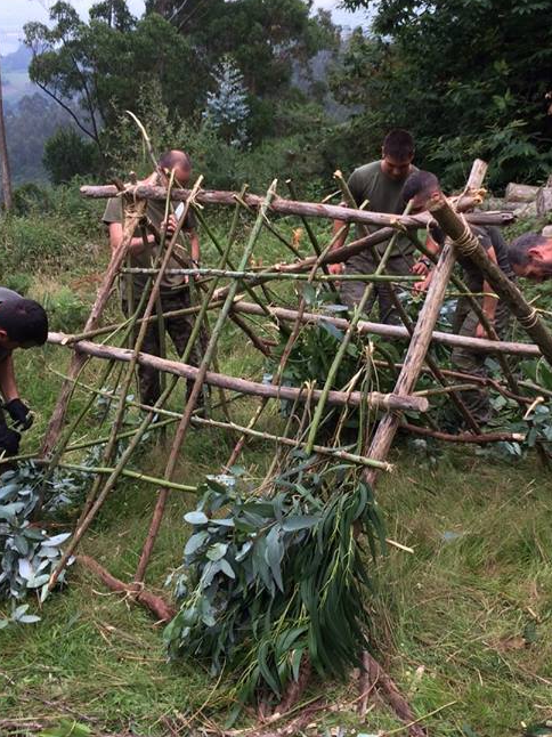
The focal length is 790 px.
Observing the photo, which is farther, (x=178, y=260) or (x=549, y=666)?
(x=178, y=260)

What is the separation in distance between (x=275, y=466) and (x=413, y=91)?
8.42 m

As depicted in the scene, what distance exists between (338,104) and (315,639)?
12358 millimetres

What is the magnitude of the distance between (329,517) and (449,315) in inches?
101

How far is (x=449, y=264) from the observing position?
2813mm

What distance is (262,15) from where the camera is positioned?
2011 cm

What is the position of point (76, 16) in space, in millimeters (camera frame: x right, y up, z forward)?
(-4784, 8472, 18935)

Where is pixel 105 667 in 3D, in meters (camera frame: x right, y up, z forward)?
(-0.58, -1.03, 2.85)

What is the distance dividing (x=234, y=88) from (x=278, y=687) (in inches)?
521

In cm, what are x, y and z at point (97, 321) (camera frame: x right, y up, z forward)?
(-89, 24, 401)

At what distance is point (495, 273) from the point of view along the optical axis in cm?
283

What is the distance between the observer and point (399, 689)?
2.64m

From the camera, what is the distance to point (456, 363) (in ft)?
14.9

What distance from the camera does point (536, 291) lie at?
6071 mm

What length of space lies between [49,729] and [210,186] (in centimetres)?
918

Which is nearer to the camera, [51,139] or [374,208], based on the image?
[374,208]

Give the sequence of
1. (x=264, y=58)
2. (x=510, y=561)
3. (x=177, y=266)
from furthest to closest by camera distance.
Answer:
(x=264, y=58) > (x=177, y=266) > (x=510, y=561)

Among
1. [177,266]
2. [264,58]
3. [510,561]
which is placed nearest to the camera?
[510,561]

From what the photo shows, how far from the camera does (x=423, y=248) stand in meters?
3.32

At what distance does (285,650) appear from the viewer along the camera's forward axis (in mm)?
2547

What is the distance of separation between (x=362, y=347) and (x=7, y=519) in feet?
5.29

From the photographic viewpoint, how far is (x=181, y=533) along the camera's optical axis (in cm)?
360

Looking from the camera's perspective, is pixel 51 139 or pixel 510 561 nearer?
pixel 510 561
